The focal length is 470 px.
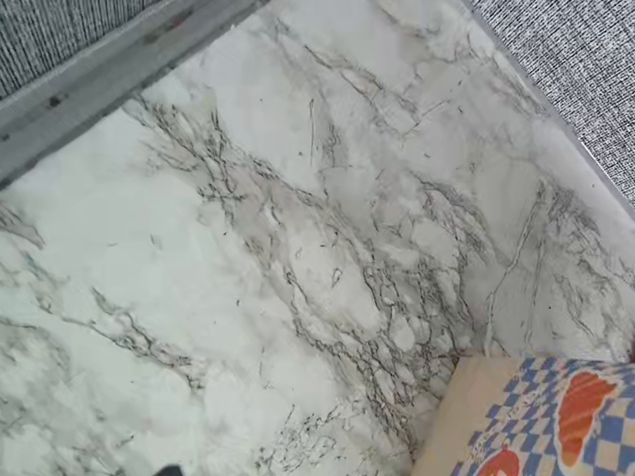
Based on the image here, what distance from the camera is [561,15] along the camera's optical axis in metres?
0.486

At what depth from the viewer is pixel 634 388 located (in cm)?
21.4

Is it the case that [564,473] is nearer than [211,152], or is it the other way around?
[564,473]

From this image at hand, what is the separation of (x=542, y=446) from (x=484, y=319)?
0.702 feet

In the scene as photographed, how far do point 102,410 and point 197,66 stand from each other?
0.251 meters

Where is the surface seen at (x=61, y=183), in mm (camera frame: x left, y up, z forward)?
(173, 37, 373)

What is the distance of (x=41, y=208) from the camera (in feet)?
1.204

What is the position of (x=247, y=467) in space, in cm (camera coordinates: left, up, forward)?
(4.7, -15.9, 37.1)

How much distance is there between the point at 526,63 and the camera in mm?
540

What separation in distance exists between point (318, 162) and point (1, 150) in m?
0.228

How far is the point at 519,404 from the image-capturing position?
300 mm

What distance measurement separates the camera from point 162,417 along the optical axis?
36.2cm

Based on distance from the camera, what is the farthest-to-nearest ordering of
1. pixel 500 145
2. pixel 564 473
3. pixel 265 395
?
pixel 500 145 > pixel 265 395 > pixel 564 473

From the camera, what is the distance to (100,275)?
1.210 ft

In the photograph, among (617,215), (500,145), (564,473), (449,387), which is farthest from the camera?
(617,215)

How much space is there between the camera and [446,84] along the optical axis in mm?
491

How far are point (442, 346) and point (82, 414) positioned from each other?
0.283 metres

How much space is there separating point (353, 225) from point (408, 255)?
61mm

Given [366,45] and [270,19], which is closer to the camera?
[270,19]

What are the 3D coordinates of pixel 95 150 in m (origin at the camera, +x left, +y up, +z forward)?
(0.156, 0.061, 0.382)

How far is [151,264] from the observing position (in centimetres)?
37.9

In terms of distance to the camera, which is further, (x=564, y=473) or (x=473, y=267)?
(x=473, y=267)

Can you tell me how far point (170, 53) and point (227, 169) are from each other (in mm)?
109
